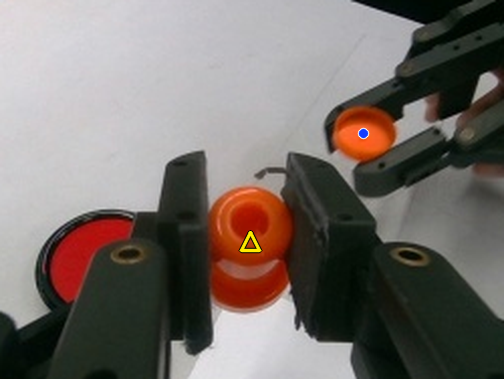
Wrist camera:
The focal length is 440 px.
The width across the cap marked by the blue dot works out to three centimetres.
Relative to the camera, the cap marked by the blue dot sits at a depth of twenty centimetres.
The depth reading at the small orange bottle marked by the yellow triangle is ten centimetres.
